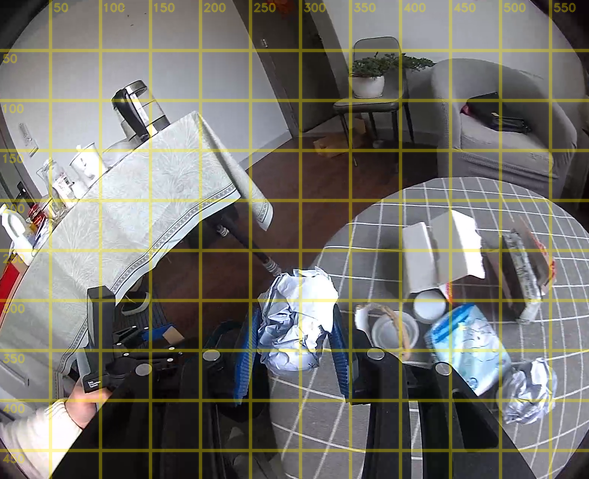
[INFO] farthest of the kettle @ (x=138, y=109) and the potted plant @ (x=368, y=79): The potted plant.
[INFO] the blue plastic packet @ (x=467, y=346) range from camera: 0.131 meters.
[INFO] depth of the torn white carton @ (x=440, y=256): 0.171 meters.
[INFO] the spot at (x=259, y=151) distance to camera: 2.131 meters.
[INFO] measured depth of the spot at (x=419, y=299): 0.184 meters.
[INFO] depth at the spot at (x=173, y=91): 1.375 meters.
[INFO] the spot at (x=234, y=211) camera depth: 1.440 meters.
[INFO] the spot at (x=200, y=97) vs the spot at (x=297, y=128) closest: The spot at (x=200, y=97).
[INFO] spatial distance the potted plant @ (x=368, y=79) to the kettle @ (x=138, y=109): 1.161 meters.
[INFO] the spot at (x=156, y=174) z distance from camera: 0.504 meters.
